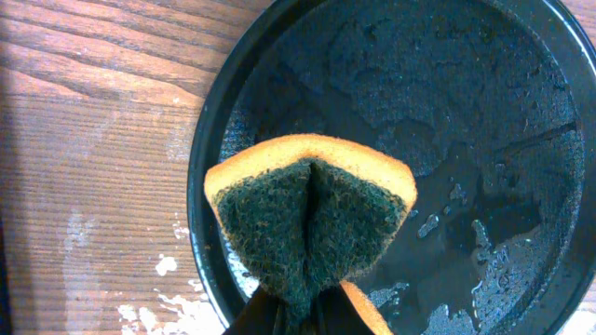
straight-line distance the surface at (x=351, y=110) to the surface at (x=93, y=242): 20.2 centimetres.
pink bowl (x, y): Can't see any pink bowl.
folded orange sponge (x, y): (x=312, y=209)
the surface at (x=75, y=71) distance from the surface at (x=449, y=159): 27.8 centimetres.
